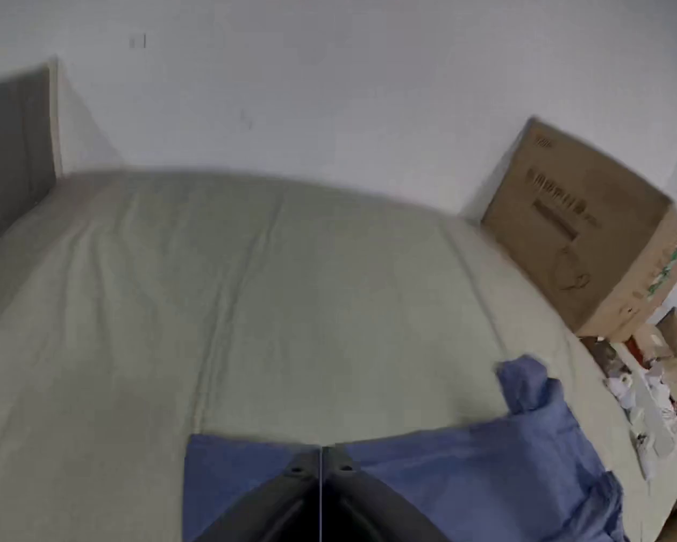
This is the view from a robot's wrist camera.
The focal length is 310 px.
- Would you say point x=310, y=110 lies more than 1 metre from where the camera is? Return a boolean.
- false
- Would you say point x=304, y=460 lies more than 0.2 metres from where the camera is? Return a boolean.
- false
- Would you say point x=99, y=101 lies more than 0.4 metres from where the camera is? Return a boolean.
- true
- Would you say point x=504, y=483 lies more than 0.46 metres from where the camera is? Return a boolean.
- false
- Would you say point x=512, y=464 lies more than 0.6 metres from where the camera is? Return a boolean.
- false
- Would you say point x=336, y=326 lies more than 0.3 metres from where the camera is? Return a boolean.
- true
